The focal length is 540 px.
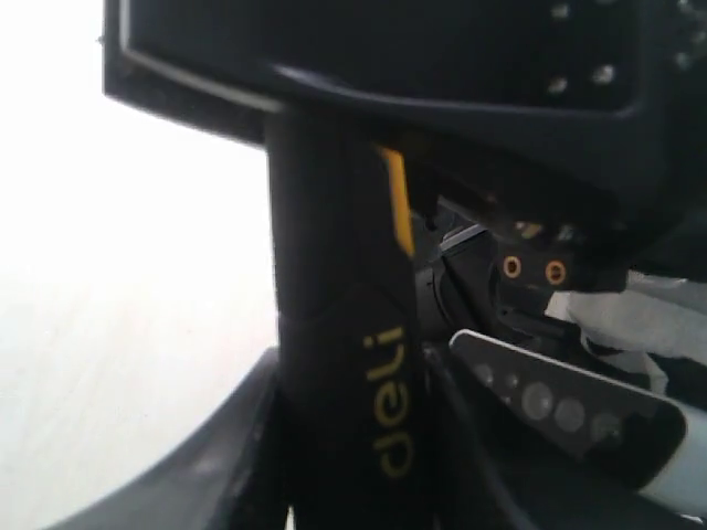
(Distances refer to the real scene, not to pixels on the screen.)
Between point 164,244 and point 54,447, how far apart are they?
150 millimetres

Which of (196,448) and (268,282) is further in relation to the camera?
(268,282)

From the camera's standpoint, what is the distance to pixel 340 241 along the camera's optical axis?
0.08m

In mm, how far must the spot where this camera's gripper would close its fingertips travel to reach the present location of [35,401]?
276

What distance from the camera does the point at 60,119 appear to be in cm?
39.6

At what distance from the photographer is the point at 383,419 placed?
0.09m

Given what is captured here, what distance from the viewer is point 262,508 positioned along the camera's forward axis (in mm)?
69

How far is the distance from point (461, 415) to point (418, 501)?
0.060ft

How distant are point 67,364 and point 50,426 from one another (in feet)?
0.12

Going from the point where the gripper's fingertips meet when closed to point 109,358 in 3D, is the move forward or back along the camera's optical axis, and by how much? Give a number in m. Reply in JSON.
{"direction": "forward", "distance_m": 0.230}

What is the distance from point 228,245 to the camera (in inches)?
17.20

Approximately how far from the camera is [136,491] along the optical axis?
6.7cm

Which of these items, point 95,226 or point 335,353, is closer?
point 335,353

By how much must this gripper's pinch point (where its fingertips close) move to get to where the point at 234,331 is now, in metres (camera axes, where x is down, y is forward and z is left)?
(0.037, 0.290, 0.090)

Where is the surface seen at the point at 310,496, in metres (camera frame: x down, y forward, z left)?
(0.041, 0.088, 0.007)

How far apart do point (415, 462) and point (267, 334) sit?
0.35 metres

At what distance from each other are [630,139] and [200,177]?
402 millimetres

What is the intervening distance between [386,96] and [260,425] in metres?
0.05

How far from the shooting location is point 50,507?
0.30 m

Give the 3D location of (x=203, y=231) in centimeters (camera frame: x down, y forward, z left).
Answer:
(-0.7, 42.9, 11.7)

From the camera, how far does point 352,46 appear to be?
72 mm

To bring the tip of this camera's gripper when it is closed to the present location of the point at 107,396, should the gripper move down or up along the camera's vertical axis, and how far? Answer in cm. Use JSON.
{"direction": "down", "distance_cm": 6.5}

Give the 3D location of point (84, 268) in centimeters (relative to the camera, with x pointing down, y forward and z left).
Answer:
(1.9, 36.3, 17.7)

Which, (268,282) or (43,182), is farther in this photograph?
(268,282)

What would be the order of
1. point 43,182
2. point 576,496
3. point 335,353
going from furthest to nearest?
point 43,182 > point 335,353 > point 576,496

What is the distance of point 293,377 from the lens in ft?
0.29

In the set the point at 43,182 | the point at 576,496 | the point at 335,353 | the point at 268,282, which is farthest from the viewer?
the point at 268,282
